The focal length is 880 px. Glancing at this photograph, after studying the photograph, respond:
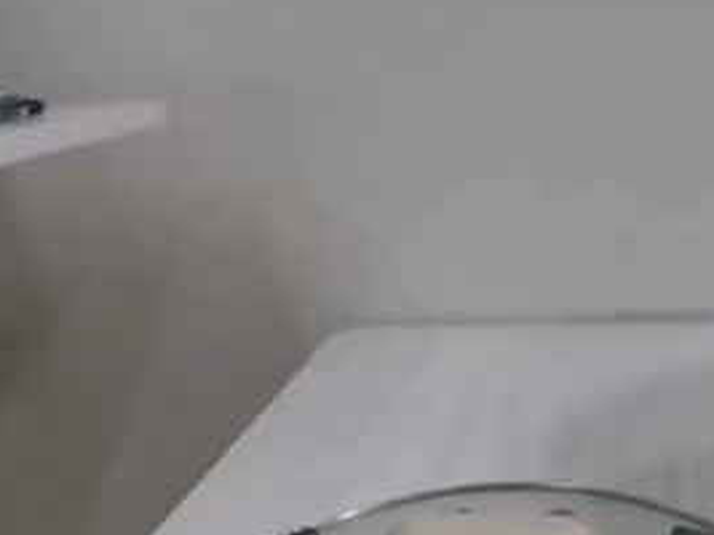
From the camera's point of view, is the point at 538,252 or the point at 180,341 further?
the point at 180,341

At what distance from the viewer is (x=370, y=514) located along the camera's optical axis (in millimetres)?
473

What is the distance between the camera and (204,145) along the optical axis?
2.590 ft

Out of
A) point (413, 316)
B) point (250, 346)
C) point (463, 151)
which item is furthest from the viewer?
point (250, 346)

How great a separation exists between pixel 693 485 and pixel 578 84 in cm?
34.2

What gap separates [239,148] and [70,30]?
174 mm

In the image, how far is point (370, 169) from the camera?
750mm

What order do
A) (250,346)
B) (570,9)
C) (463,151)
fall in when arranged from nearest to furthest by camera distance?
1. (570,9)
2. (463,151)
3. (250,346)

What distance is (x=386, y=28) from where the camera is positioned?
28.09 inches

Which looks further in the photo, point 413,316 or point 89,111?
point 413,316

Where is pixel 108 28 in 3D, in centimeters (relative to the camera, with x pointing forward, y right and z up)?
(78.6, -20.7, 20.0)

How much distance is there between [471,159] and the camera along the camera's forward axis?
721 mm

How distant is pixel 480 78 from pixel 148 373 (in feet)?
1.41

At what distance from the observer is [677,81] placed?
657mm

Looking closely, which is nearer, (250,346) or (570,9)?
(570,9)

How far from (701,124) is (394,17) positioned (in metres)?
0.25

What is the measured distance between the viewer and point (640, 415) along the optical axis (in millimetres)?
546

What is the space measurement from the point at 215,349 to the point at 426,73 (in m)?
0.33

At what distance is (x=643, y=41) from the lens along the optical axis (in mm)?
657

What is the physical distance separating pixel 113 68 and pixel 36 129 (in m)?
0.25

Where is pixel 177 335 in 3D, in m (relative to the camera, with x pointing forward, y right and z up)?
(0.854, -0.167, -0.066)

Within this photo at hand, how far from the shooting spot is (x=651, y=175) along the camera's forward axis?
681 mm

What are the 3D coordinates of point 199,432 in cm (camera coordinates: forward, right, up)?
(88.0, -15.4, -16.3)
